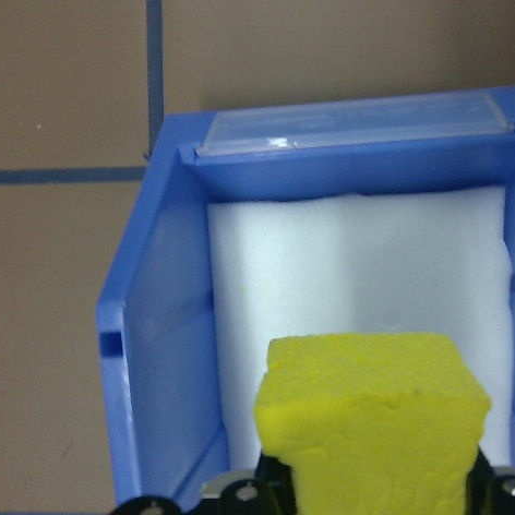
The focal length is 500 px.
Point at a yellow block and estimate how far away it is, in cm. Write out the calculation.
Position in the image: (373, 417)
Endpoints: (258, 428), (482, 428)
Apparent size = 482 − 258 = 224 px
Physical size ≈ 6.0 cm
Distance = focal length × physical size ÷ apparent size = 500 × 6.0 ÷ 224 = 13.4 cm
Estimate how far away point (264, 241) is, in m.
0.29
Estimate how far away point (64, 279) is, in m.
0.35
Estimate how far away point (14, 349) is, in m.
0.35
